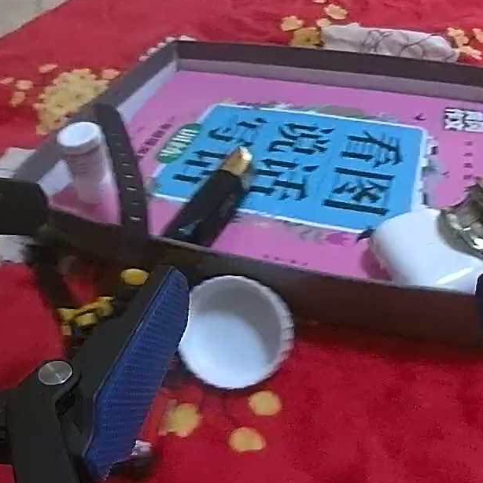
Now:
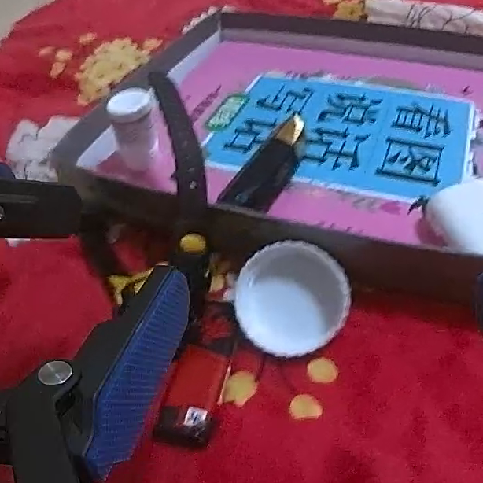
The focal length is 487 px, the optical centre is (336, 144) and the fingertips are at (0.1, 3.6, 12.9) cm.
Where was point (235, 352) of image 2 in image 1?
[179, 384]
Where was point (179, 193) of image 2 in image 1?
[123, 228]
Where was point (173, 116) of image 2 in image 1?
[119, 149]
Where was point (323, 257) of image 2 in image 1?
[265, 292]
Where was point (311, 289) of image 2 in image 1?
[253, 324]
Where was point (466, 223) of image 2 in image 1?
[411, 254]
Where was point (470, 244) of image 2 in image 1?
[413, 276]
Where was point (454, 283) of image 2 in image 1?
[397, 316]
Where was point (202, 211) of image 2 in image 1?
[146, 245]
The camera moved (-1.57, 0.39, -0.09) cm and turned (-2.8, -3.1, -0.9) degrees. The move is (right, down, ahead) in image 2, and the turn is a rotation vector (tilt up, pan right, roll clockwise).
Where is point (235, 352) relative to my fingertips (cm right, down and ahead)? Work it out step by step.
Match in image 1: (179, 384)
Lens distortion: too large to triangulate
Estimated depth ≈ 19.8 cm
Right of the camera ≈ -4.4 cm
Down from the camera ≈ 9.2 cm
From the fingertips = (right, down, depth) − fingertips = (-4.4, 9.2, 19.8) − (0.1, 3.6, 12.9) = (-4.5, 5.6, 6.9) cm
Is that point where the fingertips would close? no
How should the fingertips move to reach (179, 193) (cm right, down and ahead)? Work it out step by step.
Match in image 1: (123, 228)
Lens distortion: too large to triangulate
Estimated depth ≈ 21.2 cm
Right of the camera ≈ -7.1 cm
Down from the camera ≈ 2.2 cm
From the fingertips = (right, down, depth) − fingertips = (-7.1, 2.2, 21.2) − (0.1, 3.6, 12.9) = (-7.2, -1.4, 8.3) cm
Is that point where the fingertips would close? no
